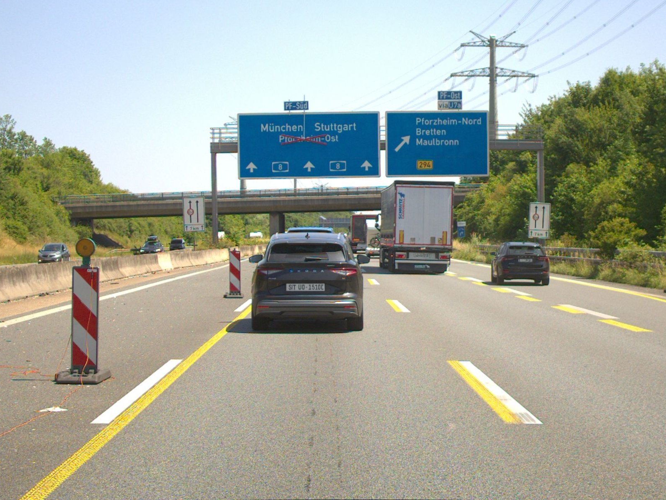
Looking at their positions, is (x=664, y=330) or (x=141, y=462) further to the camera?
(x=664, y=330)

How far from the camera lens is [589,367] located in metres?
17.1

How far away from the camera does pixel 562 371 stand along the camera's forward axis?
53.8 feet

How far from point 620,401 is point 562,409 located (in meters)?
1.08

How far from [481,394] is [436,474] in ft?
15.0

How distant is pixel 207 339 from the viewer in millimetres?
20902

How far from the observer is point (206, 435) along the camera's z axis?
1090 cm

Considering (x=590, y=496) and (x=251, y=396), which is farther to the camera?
(x=251, y=396)

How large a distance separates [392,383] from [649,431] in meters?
3.86

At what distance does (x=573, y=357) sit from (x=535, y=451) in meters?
8.40

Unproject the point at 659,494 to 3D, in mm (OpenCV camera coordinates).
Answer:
(1950, 1451, 8523)

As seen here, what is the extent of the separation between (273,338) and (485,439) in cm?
1058

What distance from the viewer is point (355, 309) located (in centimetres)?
2166

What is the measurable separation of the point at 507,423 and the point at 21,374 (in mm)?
6177

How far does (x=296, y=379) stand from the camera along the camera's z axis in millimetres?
15033

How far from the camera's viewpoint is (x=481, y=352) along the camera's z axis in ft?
62.2

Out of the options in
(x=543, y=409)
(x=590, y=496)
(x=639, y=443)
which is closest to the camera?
(x=590, y=496)

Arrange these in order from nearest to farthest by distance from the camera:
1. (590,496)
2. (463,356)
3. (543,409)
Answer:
(590,496), (543,409), (463,356)

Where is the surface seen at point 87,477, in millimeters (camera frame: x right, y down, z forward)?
(-1574, 1449, 9173)

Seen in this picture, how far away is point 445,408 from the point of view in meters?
12.8

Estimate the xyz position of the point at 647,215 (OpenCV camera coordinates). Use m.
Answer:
(15.04, -1.65, 68.17)

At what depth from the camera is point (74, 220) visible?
589 inches

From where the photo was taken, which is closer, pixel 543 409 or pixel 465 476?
pixel 465 476
